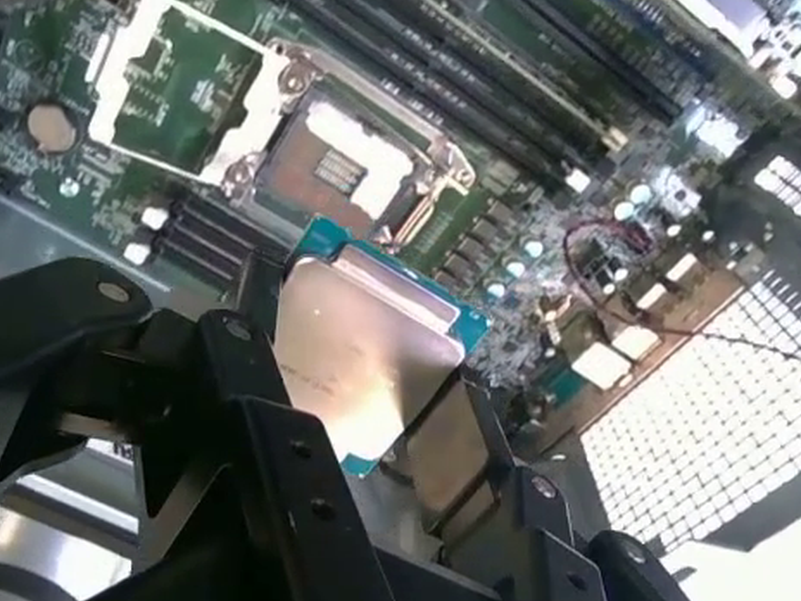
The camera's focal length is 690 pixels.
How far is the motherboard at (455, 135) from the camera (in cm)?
29.1
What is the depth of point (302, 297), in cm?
13.9
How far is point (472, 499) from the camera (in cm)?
12.6
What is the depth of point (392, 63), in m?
0.272
